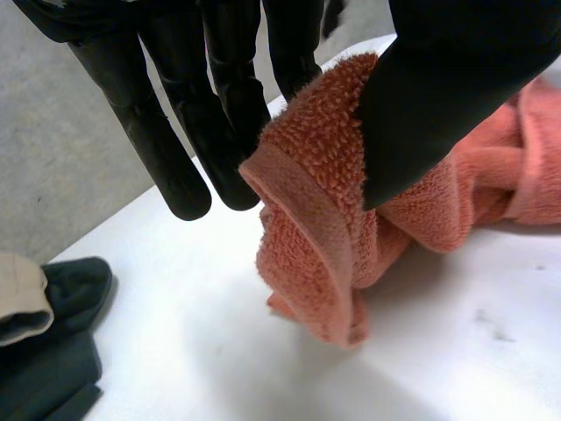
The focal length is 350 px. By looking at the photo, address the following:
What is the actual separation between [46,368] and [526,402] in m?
0.372

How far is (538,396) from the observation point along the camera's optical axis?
0.173 m

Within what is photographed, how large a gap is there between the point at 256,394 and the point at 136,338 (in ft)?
0.521

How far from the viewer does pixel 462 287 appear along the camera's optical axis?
0.232 metres

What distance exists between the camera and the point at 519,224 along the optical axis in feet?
0.839

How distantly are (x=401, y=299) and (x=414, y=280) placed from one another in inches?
0.74

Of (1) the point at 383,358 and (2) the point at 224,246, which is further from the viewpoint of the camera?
(2) the point at 224,246

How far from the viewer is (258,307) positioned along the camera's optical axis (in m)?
0.298

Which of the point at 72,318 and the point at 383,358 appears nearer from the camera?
the point at 383,358

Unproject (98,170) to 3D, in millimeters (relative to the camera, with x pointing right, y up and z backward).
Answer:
(-352, 83, -660)

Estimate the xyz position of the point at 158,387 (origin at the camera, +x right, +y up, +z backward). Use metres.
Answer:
(-0.099, -0.140, -0.274)

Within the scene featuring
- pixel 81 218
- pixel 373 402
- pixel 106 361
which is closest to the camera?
pixel 373 402

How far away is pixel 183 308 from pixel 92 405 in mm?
106

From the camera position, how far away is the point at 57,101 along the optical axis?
599 millimetres

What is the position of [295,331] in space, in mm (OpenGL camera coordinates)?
(11, -90, -261)

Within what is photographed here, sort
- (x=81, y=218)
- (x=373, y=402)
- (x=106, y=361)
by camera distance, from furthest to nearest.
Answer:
(x=81, y=218) > (x=106, y=361) > (x=373, y=402)

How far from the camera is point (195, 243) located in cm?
43.4

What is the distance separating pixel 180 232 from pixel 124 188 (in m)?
0.289

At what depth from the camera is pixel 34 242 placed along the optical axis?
62.5cm

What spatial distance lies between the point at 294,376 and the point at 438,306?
0.356ft

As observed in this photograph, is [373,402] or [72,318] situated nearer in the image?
[373,402]

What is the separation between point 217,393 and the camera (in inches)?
9.75

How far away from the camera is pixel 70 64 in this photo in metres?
0.599
